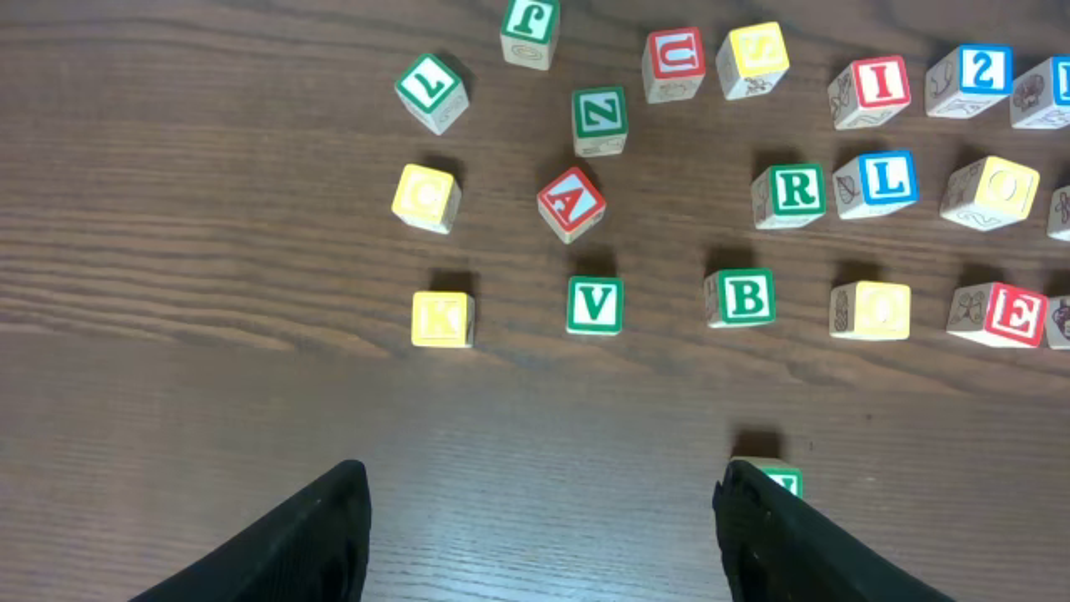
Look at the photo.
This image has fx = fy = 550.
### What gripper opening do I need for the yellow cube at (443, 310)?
About 3.4 centimetres.

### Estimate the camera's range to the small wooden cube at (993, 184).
Depth: 30.0 centimetres.

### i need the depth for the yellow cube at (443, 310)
About 30.4 centimetres from the camera.

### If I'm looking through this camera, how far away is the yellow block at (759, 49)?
I'd estimate 31.4 centimetres.

